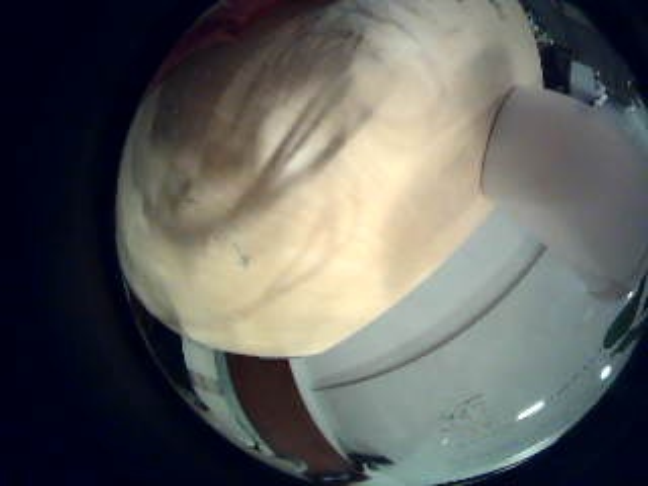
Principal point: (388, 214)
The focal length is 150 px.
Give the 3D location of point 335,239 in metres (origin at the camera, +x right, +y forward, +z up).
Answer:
(-0.040, 0.108, -0.019)

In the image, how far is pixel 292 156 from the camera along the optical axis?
0.06 metres

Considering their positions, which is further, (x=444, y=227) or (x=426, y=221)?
(x=444, y=227)

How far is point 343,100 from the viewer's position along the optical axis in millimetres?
60

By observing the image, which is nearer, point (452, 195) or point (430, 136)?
point (430, 136)

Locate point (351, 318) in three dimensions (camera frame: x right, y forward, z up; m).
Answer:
(-0.063, 0.220, -0.176)

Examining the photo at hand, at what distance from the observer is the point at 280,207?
0.07m

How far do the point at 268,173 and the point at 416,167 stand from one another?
0.300 feet

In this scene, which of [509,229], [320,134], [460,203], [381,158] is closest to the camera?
[320,134]

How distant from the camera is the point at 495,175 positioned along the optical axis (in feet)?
0.43

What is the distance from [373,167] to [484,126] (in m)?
0.11

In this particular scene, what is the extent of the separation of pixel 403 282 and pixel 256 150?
9.05 inches

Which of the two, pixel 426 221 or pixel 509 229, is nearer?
pixel 426 221

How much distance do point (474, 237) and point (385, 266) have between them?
59.4 centimetres

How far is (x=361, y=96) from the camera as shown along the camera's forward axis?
6.3 centimetres

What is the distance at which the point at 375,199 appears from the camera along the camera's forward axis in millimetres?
105

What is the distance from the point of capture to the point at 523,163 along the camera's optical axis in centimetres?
9.8

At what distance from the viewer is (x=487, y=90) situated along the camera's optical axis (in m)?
0.09

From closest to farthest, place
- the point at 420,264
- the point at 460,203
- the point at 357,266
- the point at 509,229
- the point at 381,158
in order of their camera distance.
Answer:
the point at 381,158 → the point at 357,266 → the point at 460,203 → the point at 420,264 → the point at 509,229

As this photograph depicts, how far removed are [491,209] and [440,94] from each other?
223 mm

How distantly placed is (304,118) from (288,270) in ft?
0.35

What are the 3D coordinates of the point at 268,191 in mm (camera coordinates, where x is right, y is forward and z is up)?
(-64, 66, 12)

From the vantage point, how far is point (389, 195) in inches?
4.28
